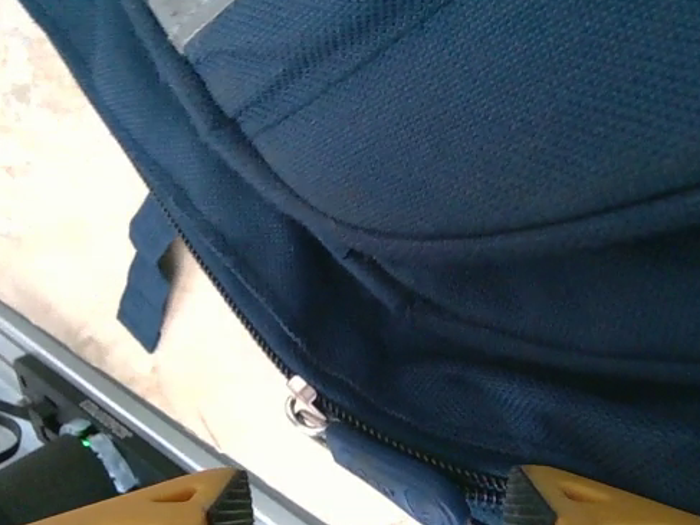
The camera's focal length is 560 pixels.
* **range to the surface at (525, 186):** 2.7 inches.
* **depth reading for the surface at (207, 368):** 9.4 inches.
* **distance camera to the surface at (85, 488):** 11.5 inches.
* **more remote of the surface at (398, 353) and the surface at (608, 345):** The surface at (398, 353).
* **the surface at (510, 112) range from camera:** 2.6 inches.
* **the surface at (38, 173) camera distance:** 10.8 inches.
* **line length the surface at (207, 368) to the surface at (608, 345):** 7.5 inches.
* **spatial distance the surface at (398, 353) to the surface at (525, 186):** 2.0 inches.
